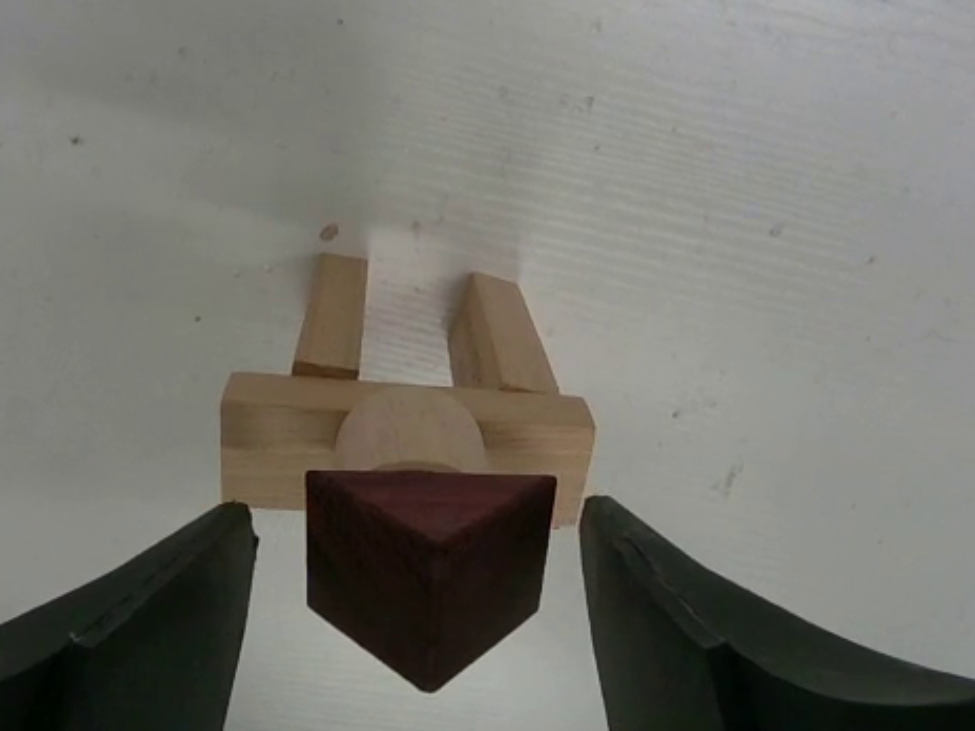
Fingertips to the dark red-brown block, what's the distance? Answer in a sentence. I estimate 1.1 inches.
